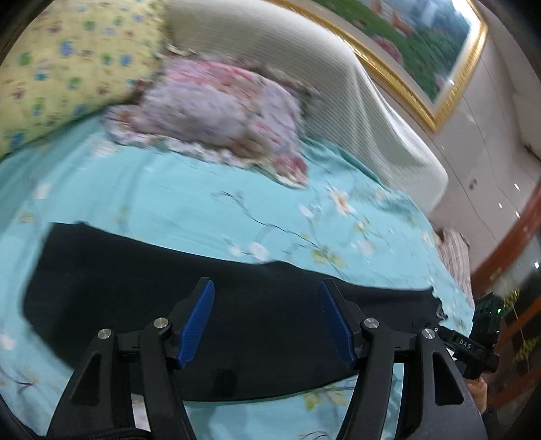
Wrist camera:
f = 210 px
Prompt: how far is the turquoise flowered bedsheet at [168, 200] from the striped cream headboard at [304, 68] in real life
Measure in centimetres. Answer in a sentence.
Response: From the striped cream headboard at [304, 68] to the turquoise flowered bedsheet at [168, 200] it is 47.0 centimeters.

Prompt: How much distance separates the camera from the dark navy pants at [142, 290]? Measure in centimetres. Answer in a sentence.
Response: The camera sees the dark navy pants at [142, 290] at a depth of 15.8 centimeters.

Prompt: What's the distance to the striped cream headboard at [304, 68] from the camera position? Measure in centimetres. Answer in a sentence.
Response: From the viewpoint of this photo, the striped cream headboard at [304, 68] is 42.4 centimeters away.

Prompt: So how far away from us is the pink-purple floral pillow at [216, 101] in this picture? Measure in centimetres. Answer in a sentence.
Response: As far as I can tell, the pink-purple floral pillow at [216, 101] is 36.3 centimeters from the camera.

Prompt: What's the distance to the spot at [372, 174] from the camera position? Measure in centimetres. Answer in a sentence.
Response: The distance between the lens and the spot at [372, 174] is 67.3 centimeters.

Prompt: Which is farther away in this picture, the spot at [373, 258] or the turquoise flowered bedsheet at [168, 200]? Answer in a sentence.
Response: In this photo, of the spot at [373, 258] and the turquoise flowered bedsheet at [168, 200], the more distant one is the spot at [373, 258].

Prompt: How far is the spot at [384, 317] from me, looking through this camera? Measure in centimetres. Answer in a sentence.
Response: The camera is separated from the spot at [384, 317] by 29.2 centimeters.

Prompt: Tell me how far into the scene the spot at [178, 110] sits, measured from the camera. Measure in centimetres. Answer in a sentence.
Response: The spot at [178, 110] has a depth from the camera of 33.2 centimeters.

